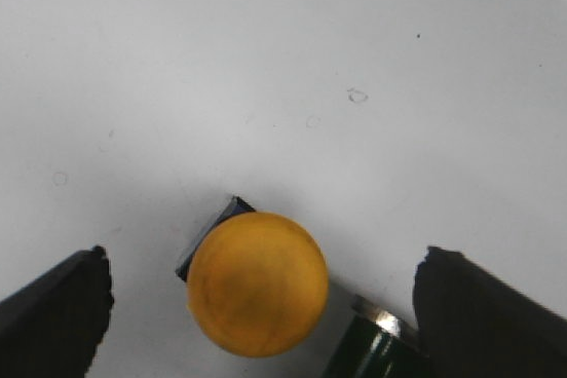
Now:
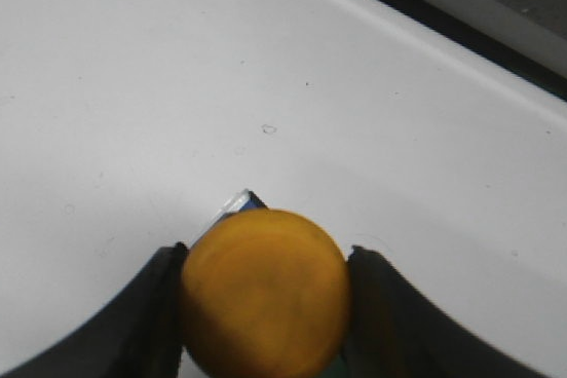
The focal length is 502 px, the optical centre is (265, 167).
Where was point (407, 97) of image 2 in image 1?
[553, 72]
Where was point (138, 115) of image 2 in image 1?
[173, 52]
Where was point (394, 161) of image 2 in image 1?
[524, 163]
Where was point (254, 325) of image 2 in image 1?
moved
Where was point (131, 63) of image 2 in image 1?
out of view
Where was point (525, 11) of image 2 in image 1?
out of view
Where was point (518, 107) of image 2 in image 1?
out of view
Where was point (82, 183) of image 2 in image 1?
[83, 143]
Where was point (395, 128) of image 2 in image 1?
[532, 116]
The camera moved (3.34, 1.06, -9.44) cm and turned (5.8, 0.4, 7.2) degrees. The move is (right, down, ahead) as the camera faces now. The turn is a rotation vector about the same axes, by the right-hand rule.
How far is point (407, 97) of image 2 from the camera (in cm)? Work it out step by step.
Match in image 1: (553, 72)
Lens distortion: small
Without the rotation = (553, 72) rotated by (-5.8, -0.4, -7.2) degrees = (533, 90)
Disparity in x = 533 - 407 = 126 px
Pixels from centre = 533 - 265 = 268 px
Depth = (focal length * move right - pixels from centre * move ahead) / disparity = (502 * 3.34 - 268 * (-9.44)) / 126 = (1676.68 - (-2529.92)) / 126 = 4206.6 / 126 = 33.4 cm
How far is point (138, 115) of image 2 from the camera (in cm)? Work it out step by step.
Match in image 1: (173, 52)
Lens distortion: small
Without the rotation = (173, 52) rotated by (-5.8, -0.4, -7.2) degrees = (161, 117)
Disparity in x = 161 - 138 = 23 px
Pixels from centre = 161 - 265 = -104 px
Depth = (focal length * move right - pixels from centre * move ahead) / disparity = (502 * 3.34 - (-104) * (-9.44)) / 23 = (1676.68 - 981.76) / 23 = 694.92 / 23 = 30.2 cm
